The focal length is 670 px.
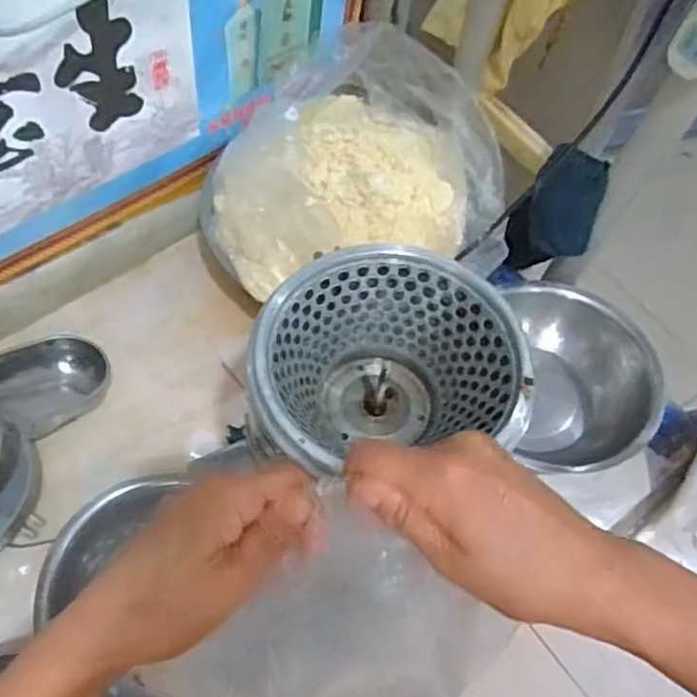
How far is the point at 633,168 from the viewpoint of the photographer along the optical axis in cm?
97.1

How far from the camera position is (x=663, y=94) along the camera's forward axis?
89.4 centimetres

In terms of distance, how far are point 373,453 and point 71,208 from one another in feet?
2.83

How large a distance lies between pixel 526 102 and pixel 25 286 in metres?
1.05

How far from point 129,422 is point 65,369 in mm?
122

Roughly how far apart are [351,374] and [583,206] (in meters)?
0.53

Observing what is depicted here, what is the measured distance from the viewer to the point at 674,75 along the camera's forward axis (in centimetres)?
87.6

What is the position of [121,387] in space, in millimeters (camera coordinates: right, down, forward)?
(-356, 64, 1006)

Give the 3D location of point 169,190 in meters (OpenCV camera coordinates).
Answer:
(-0.299, -0.251, 1.113)

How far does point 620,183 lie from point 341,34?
1.596 feet

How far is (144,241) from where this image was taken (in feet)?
3.73

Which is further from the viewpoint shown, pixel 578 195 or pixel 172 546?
pixel 578 195

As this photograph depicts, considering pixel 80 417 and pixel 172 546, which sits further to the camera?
pixel 80 417

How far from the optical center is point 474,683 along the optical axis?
1247 mm

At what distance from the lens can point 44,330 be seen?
41.80 inches

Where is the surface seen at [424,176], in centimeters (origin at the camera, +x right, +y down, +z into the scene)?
(10.2, -24.2, 105.5)

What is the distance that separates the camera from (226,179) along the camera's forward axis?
1011 millimetres

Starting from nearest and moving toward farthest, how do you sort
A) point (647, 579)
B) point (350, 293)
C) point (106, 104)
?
1. point (647, 579)
2. point (350, 293)
3. point (106, 104)

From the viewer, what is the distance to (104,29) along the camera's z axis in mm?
867

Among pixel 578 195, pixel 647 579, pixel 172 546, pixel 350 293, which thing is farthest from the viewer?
pixel 578 195

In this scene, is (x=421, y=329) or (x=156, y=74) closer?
(x=421, y=329)

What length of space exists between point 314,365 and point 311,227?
1.091ft

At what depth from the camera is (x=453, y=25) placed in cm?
109.8
